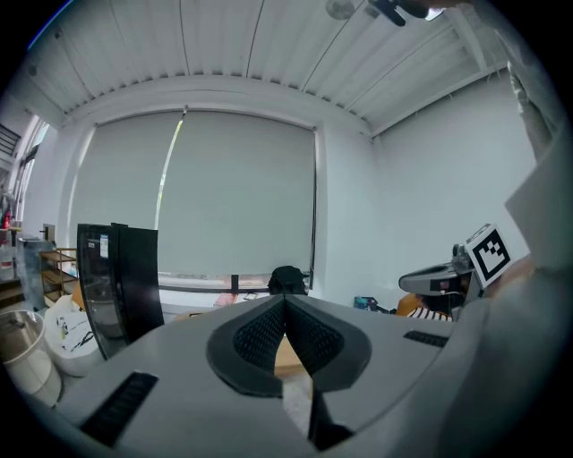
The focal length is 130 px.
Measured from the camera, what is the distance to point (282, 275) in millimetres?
1319

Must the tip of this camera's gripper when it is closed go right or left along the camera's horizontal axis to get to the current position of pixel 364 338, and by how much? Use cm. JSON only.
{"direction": "right", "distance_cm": 2.8}

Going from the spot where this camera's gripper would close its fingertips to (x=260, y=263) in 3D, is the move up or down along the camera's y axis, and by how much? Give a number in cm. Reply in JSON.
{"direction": "down", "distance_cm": 29.8}

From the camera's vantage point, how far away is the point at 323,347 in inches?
2.30

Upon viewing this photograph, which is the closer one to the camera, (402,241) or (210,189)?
(210,189)

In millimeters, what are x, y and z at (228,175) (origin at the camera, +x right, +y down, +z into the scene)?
(-568, -567, 1301)

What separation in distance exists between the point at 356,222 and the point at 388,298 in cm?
114.7

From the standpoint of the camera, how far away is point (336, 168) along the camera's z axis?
147.2cm

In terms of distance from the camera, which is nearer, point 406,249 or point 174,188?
point 174,188

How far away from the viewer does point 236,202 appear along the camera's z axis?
1.323 m

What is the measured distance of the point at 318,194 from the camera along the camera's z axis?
5.189 feet

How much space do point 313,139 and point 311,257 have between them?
1.599 meters

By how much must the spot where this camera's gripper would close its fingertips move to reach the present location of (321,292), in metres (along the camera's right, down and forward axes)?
(0.418, 0.643, 1.269)

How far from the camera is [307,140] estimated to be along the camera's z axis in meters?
1.632

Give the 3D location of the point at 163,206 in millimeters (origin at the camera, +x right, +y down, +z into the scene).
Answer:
(-1198, -238, 1083)

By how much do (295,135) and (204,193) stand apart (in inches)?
53.34

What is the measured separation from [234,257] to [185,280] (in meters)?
0.679

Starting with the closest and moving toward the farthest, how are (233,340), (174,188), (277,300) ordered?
1. (233,340)
2. (277,300)
3. (174,188)

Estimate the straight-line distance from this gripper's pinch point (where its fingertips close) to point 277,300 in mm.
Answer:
20

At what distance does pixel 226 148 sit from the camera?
1.296 meters

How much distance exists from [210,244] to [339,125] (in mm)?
2252

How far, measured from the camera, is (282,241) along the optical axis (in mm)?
1468

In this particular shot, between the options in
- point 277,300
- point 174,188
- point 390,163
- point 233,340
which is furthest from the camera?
point 390,163

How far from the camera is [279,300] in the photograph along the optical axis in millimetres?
95

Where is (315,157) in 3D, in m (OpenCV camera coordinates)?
(0.434, -0.967, 1.659)

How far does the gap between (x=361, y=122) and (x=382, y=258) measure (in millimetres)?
2132
